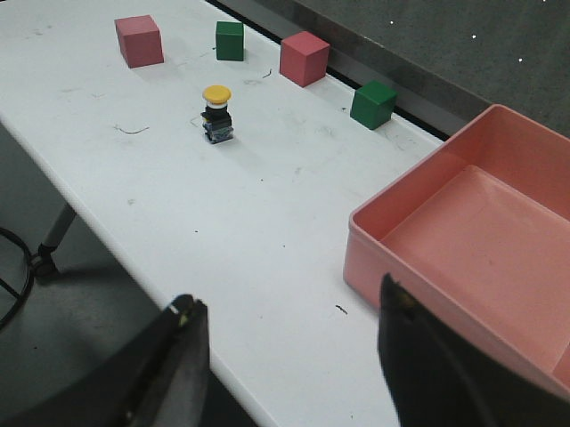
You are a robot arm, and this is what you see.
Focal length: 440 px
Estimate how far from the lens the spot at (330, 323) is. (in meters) 0.466
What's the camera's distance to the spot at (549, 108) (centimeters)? 59.7
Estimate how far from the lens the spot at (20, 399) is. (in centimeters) 106.3
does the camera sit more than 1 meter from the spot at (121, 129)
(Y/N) N
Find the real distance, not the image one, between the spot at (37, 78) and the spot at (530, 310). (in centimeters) 76.6
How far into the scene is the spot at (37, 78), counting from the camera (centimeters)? 70.4
